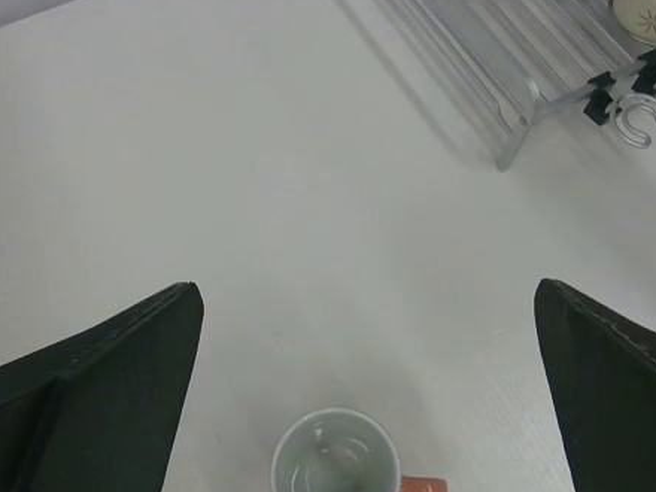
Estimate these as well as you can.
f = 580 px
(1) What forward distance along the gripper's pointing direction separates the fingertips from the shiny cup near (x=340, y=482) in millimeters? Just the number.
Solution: 31
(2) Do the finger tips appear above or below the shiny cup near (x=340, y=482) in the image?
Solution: above
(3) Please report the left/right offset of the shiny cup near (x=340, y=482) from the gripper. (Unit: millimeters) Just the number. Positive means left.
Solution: 15
